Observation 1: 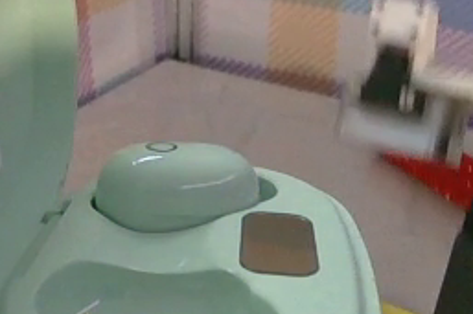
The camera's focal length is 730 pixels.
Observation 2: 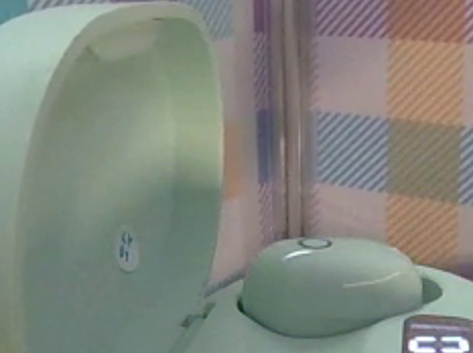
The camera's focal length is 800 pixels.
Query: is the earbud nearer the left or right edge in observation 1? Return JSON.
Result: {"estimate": "left"}
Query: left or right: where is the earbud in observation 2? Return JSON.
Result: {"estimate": "right"}
